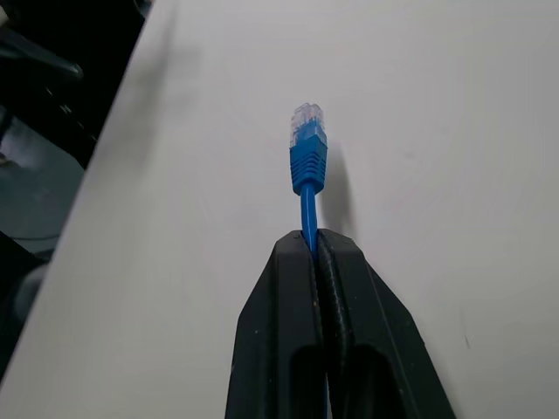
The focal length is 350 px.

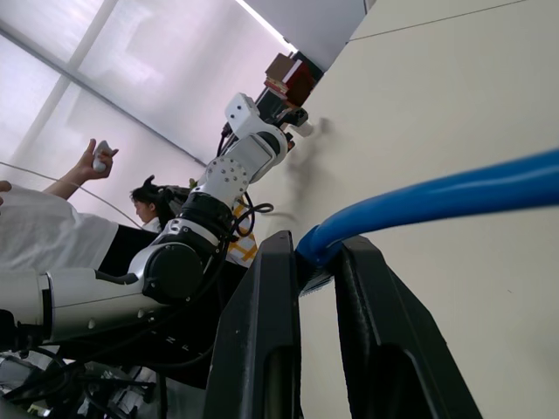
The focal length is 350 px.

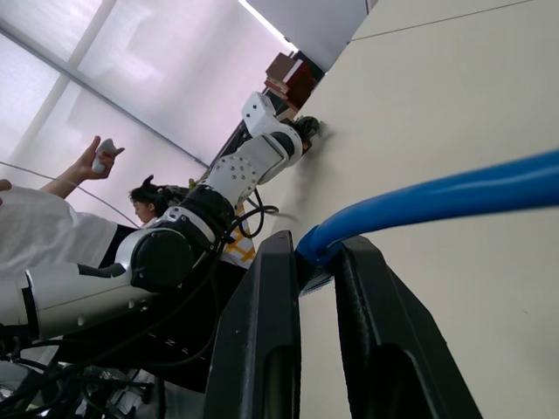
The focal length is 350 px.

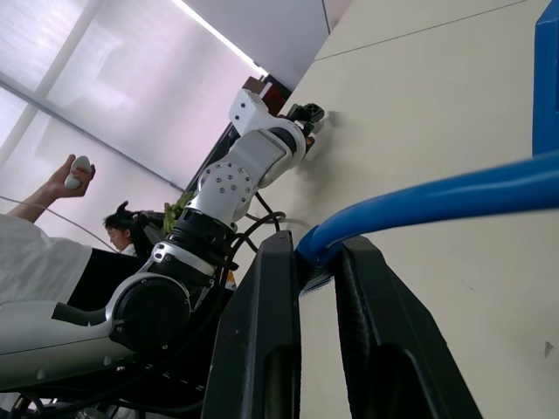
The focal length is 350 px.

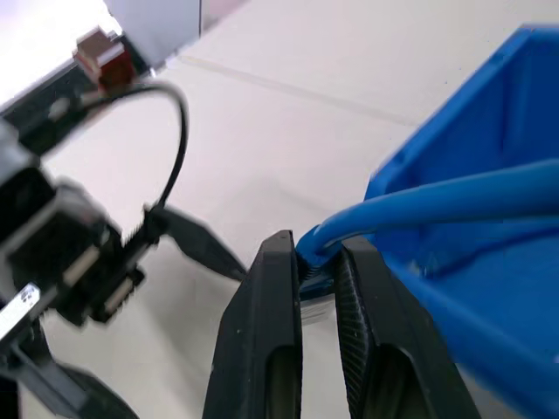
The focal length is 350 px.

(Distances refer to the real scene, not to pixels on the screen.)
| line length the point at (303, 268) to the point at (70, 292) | 143 mm |
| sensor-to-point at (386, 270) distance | 72 mm |
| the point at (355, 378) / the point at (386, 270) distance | 22 mm |
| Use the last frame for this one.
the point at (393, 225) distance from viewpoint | 61 mm |
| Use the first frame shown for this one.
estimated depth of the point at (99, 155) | 227 mm |
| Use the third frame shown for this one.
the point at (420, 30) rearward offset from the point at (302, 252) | 363 mm |
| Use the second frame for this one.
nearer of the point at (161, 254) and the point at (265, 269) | the point at (265, 269) |
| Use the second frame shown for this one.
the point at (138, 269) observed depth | 351 mm |
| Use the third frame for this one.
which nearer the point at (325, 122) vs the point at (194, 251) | the point at (194, 251) |
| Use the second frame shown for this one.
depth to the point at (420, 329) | 62 mm |
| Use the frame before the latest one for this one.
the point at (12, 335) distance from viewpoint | 266 mm |
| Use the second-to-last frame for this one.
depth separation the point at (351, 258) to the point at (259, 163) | 294 mm |
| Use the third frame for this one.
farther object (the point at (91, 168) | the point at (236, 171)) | the point at (91, 168) |
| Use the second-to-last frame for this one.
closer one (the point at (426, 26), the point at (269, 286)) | the point at (269, 286) |
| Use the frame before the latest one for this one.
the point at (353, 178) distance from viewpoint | 373 mm |
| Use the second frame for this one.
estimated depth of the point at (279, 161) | 480 mm |
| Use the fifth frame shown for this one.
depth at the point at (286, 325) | 60 mm |
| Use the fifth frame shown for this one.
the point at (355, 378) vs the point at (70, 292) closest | the point at (355, 378) |
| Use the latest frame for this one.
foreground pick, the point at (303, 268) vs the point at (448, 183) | the point at (448, 183) |
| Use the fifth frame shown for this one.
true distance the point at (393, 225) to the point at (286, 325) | 26 mm |
